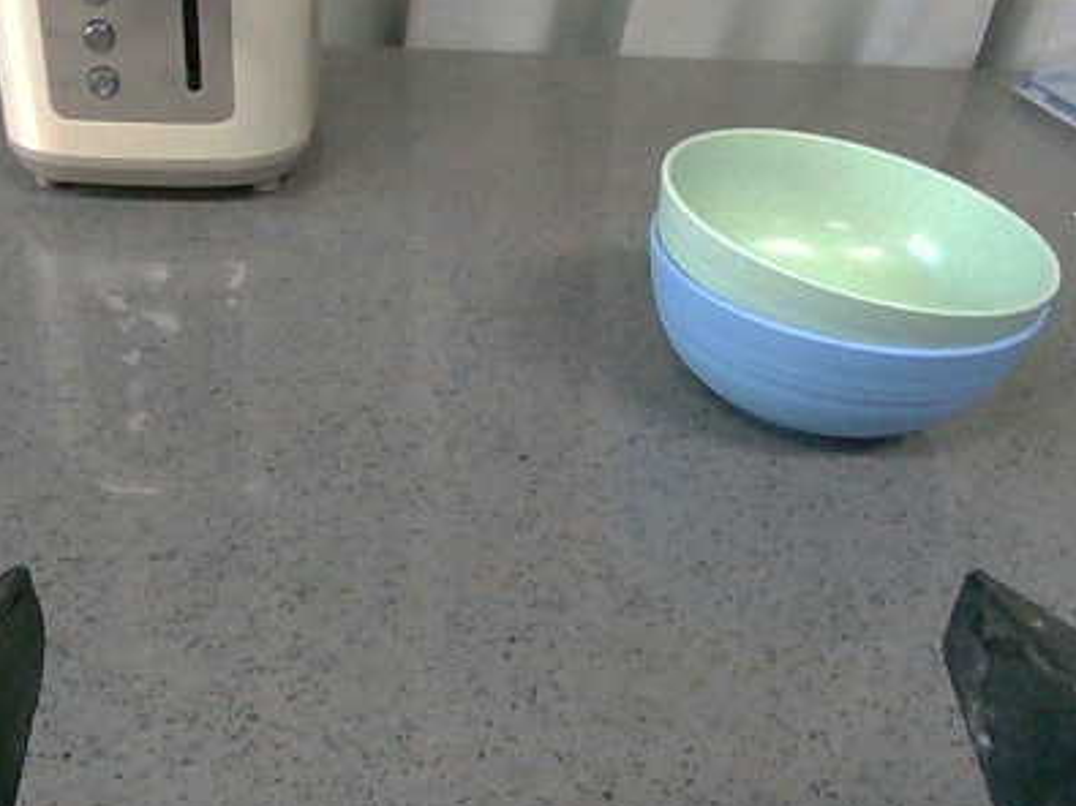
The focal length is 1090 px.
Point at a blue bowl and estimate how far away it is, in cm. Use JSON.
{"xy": [804, 379], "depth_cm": 34.9}
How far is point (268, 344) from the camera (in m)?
0.429
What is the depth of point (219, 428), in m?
0.379
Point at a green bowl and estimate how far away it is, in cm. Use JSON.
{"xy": [829, 235], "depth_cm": 44.2}
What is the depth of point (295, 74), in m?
0.516
